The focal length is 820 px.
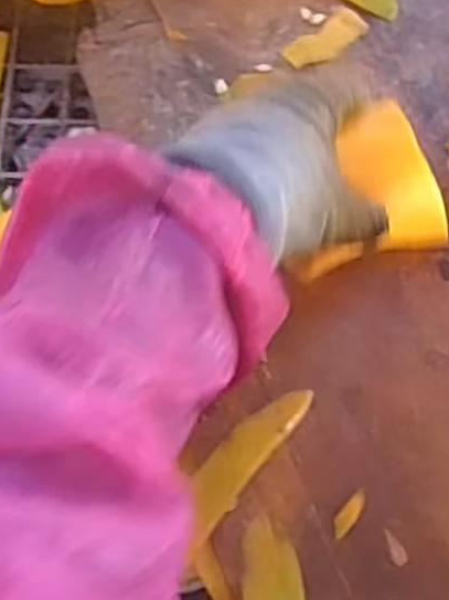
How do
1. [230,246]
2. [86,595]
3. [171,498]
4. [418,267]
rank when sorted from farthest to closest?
[418,267] > [230,246] > [171,498] > [86,595]

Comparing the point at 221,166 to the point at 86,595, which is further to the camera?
the point at 221,166

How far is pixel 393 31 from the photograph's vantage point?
54.8 centimetres

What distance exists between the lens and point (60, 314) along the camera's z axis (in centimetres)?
26.6

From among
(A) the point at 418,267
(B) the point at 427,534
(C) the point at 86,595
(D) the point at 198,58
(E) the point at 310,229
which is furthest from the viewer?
(D) the point at 198,58

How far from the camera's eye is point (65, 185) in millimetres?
335

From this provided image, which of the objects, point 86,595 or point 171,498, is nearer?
point 86,595

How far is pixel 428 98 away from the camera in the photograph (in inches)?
20.98

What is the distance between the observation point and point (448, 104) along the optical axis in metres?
0.531

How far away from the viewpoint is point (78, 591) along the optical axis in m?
0.223

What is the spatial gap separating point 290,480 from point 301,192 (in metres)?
0.163

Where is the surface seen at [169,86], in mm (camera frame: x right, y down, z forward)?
(-36, -138, 525)

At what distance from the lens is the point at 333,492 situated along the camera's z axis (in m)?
0.442

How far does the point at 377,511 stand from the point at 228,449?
3.33 inches

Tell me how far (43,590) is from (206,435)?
0.768ft

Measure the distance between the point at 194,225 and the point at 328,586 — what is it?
216 mm

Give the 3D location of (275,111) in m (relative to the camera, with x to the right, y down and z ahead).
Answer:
(0.024, -0.088, 0.380)

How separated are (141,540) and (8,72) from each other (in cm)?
38.8

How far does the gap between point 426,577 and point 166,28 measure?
0.369 meters

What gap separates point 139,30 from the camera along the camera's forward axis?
0.539m

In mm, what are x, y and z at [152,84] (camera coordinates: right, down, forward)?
(-46, -140, 526)

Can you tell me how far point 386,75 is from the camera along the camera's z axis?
534 millimetres

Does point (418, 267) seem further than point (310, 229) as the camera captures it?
Yes
